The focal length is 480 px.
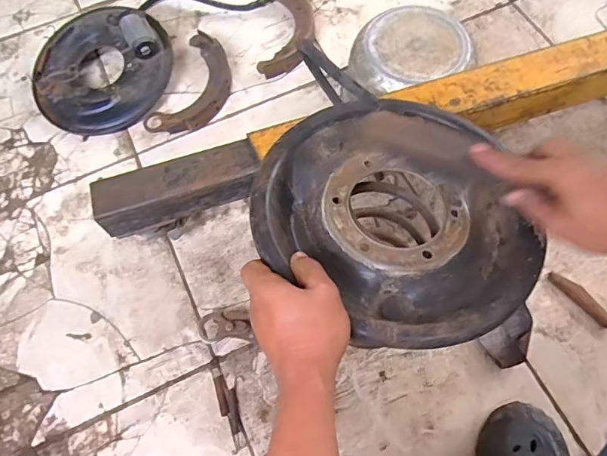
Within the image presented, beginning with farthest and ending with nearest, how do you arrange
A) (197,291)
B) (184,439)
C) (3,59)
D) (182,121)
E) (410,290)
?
1. (3,59)
2. (182,121)
3. (197,291)
4. (184,439)
5. (410,290)

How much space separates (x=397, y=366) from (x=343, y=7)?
0.707 metres

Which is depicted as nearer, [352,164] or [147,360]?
[352,164]

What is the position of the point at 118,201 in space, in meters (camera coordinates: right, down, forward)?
(-0.245, -0.035, 0.635)

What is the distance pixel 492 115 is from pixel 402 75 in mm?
150

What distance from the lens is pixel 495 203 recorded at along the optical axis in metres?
0.480

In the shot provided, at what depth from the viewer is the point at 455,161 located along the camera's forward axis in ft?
1.470

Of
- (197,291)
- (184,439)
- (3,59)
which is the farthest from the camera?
(3,59)

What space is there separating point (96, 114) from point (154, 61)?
141mm

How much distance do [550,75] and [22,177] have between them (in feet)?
2.863

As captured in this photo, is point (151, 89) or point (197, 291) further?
point (151, 89)

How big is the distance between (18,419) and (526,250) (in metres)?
0.706

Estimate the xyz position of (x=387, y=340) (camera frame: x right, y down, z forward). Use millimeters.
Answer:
(67, 89, 384)

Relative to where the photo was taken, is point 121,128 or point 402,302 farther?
point 121,128

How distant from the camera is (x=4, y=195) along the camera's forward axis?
839mm

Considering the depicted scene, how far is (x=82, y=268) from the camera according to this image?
2.541ft

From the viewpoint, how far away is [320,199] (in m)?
0.472

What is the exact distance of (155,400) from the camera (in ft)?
2.280

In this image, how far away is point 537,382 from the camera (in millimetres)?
679

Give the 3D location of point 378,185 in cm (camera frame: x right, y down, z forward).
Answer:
(8.7, -4.9, 55.8)

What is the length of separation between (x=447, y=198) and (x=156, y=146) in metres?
0.575

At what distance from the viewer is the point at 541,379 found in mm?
681

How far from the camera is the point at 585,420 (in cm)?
65.7
